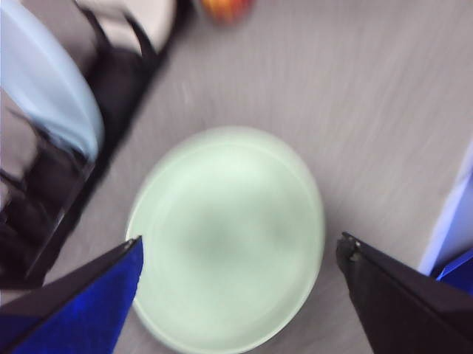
gap fingertips the green plate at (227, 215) (cm): 21.4
